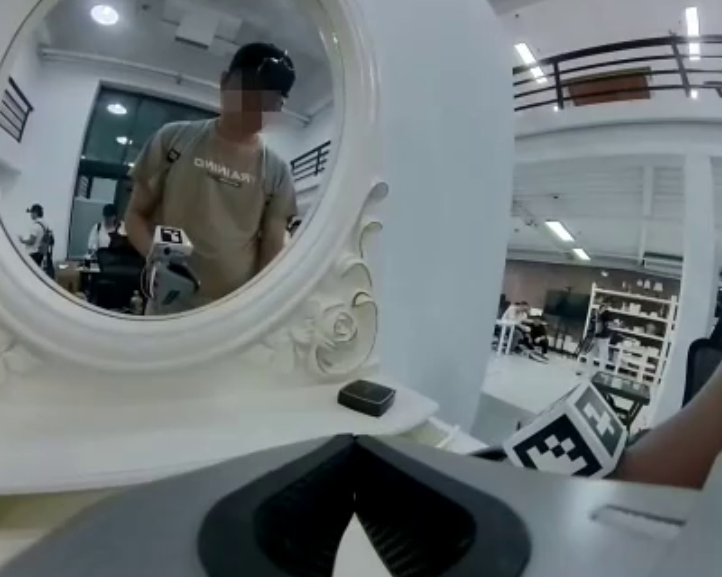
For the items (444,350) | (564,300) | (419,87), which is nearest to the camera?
(419,87)

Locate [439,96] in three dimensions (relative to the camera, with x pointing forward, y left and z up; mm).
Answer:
(535, -176, 432)

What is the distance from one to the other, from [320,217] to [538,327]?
5.362 metres

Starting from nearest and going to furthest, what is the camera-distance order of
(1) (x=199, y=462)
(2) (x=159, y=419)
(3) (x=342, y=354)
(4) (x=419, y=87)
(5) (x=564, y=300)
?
(1) (x=199, y=462) < (2) (x=159, y=419) < (3) (x=342, y=354) < (4) (x=419, y=87) < (5) (x=564, y=300)

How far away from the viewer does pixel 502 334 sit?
4730mm

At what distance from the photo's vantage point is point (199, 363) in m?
0.289

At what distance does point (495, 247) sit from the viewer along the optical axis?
78.0 cm

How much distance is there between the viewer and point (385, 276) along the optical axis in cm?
48.6

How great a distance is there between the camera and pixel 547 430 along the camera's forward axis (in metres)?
0.162

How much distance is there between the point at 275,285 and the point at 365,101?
0.318m

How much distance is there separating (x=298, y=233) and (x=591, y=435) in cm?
38.0

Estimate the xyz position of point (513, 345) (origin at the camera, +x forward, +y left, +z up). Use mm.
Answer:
(4712, -2885, -1048)

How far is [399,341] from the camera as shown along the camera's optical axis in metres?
0.535

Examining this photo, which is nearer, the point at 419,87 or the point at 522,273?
the point at 419,87

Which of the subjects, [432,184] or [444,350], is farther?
[444,350]

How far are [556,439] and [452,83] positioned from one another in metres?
0.731

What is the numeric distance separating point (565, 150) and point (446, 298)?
2721 millimetres

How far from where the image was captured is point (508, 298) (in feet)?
16.243

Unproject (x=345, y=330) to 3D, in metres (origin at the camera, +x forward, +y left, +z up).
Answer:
(0.400, 0.023, -0.063)

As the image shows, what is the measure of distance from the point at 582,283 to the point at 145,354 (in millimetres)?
5679

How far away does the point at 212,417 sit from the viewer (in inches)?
10.70

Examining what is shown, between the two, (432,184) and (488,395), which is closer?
(432,184)

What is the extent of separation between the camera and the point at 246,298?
31.6cm
